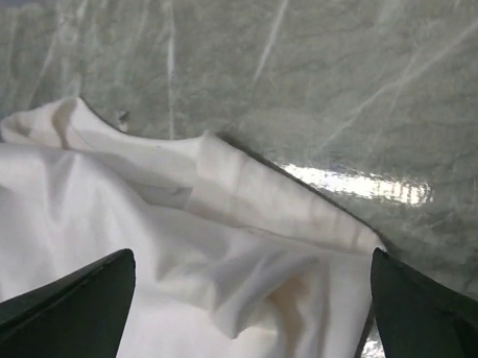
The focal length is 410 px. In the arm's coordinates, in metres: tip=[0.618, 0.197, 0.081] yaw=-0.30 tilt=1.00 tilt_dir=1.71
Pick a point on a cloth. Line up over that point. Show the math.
Cloth: pixel (248, 315)
Where the gripper would land: (314, 249)
Error right in the image: about -0.011 m
Error up in the image: about -0.025 m
Image right, in the arm's axes = (cos(yaw), sin(yaw)) = (cos(-0.30), sin(-0.30)) = (0.955, -0.296)
Image up, in the arm's axes = (-sin(yaw), cos(yaw)) = (0.296, 0.955)
Move = error right * image right + error up * image up = -0.011 * (0.955, -0.296) + (-0.025) * (0.296, 0.955) = (-0.018, -0.021) m
New position = tip + move = (0.618, 0.197) + (-0.018, -0.021) = (0.600, 0.176) m
Length of the move = sqrt((-0.018)^2 + (-0.021)^2) = 0.028 m
Lined up already (within 0.02 m)? 0.028 >= 0.02, so no
